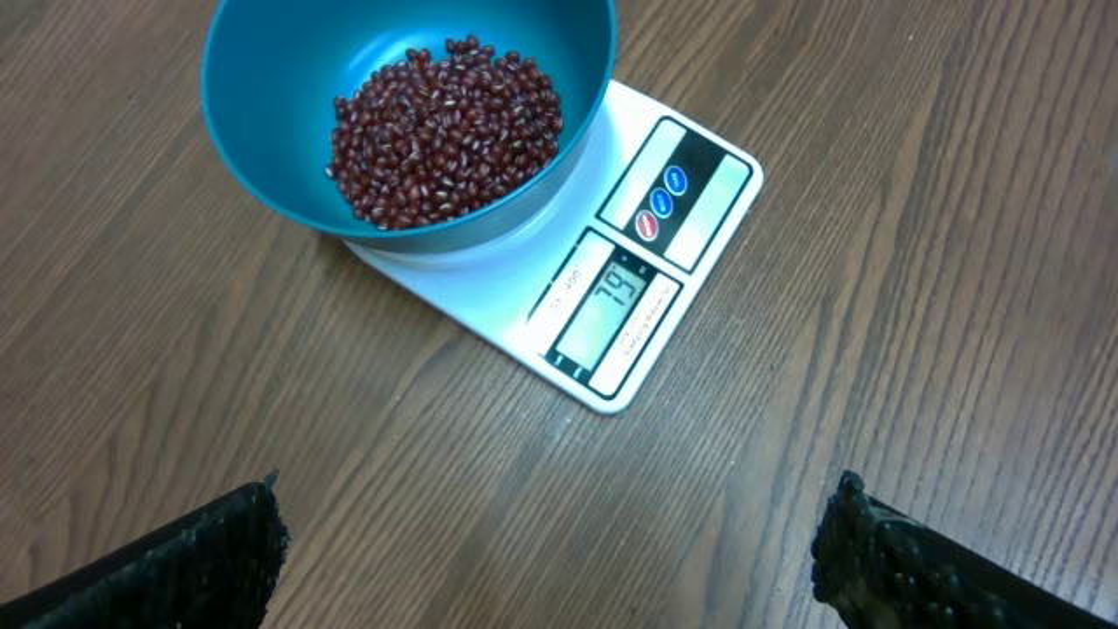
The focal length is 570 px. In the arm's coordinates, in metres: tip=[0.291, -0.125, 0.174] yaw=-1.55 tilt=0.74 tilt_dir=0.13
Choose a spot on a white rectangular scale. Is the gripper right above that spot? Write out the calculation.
White rectangular scale: at (572, 290)
Going straight down, the gripper lands at: (597, 489)
Offset right in the image ≈ -0.011 m
Offset up in the image ≈ 0.093 m
Image right, in the arm's axes = (cos(yaw), sin(yaw)) = (cos(-1.55), sin(-1.55)) = (0.021, -1.000)
Image up, in the arm's axes = (-sin(yaw), cos(yaw)) = (1.000, 0.021)
Move = offset right × image right + offset up × image up = -0.011 × (0.021, -1.000) + 0.093 × (1.000, 0.021) = (0.093, 0.013) m
Target = tip + move = (0.291, -0.125) + (0.093, 0.013) = (0.384, -0.112) m
Length of the move = √(0.093² + 0.013²) = 0.094 m
Lined up (within 0.02 m)? 0.094 ≥ 0.02, so no
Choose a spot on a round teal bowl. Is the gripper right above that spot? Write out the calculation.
Round teal bowl: at (297, 51)
Going straight down, the gripper lands at: (597, 489)
Offset right in the image ≈ -0.137 m
Offset up in the image ≈ 0.199 m
Image right, in the arm's axes = (cos(yaw), sin(yaw)) = (cos(-1.55), sin(-1.55)) = (0.021, -1.000)
Image up, in the arm's axes = (-sin(yaw), cos(yaw)) = (1.000, 0.021)
Move = offset right × image right + offset up × image up = -0.137 × (0.021, -1.000) + 0.199 × (1.000, 0.021) = (0.196, 0.141) m
Target = tip + move = (0.291, -0.125) + (0.196, 0.141) = (0.487, 0.016) m
Length of the move = √(0.196² + 0.141²) = 0.241 m
Lined up (within 0.02 m)? 0.241 ≥ 0.02, so no
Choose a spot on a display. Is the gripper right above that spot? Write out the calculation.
Display: at (615, 294)
Going straight down, the gripper lands at: (597, 489)
Offset right in the image ≈ 0.011 m
Offset up in the image ≈ 0.092 m
Image right, in the arm's axes = (cos(yaw), sin(yaw)) = (cos(-1.55), sin(-1.55)) = (0.021, -1.000)
Image up, in the arm's axes = (-sin(yaw), cos(yaw)) = (1.000, 0.021)
Move = offset right × image right + offset up × image up = 0.011 × (0.021, -1.000) + 0.092 × (1.000, 0.021) = (0.092, -0.009) m
Target = tip + move = (0.291, -0.125) + (0.092, -0.009) = (0.383, -0.134) m
Length of the move = √(0.092² + (-0.009)²) = 0.092 m
Lined up (within 0.02 m)? 0.092 ≥ 0.02, so no
